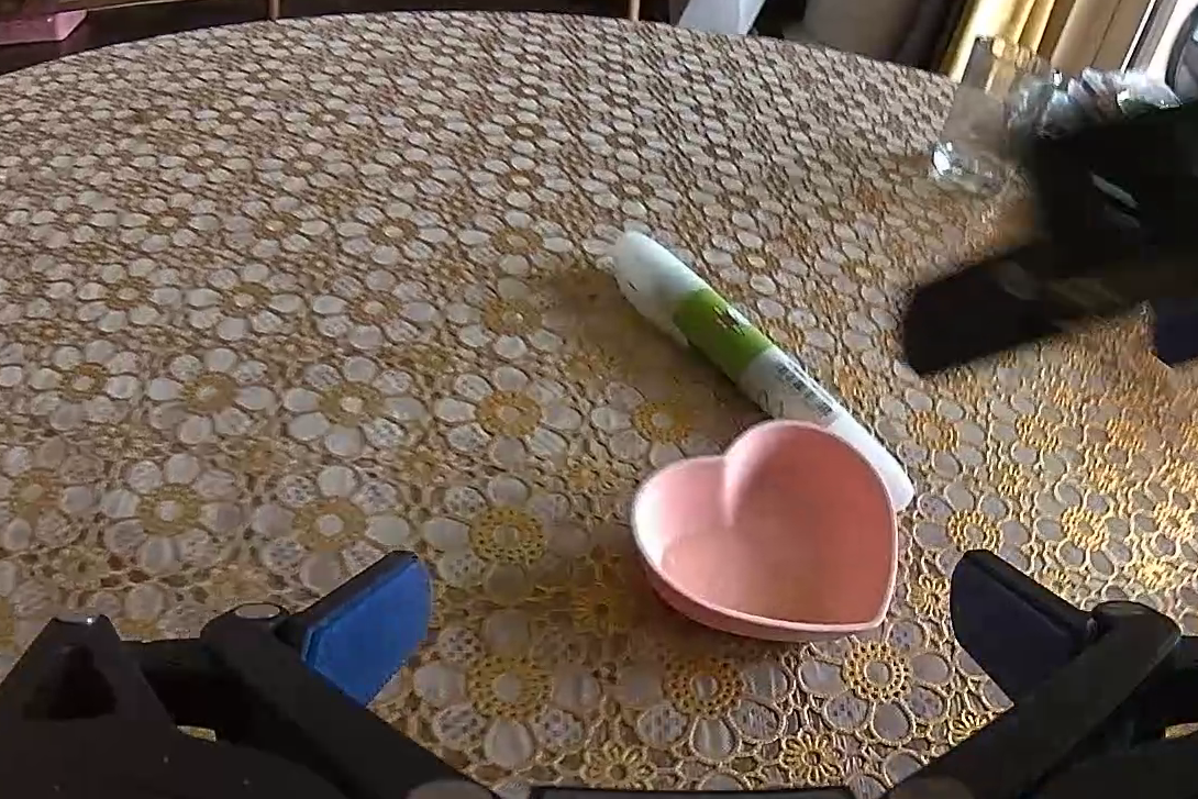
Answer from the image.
The range from the camera to the pink heart-shaped dish at (769, 540) is 8.9 inches.
A gripper closing on the pink heart-shaped dish at (769, 540) needs an opening of about 2.8 inches.
The distance between the lens and the green label at (709, 321) is 11.0 inches.
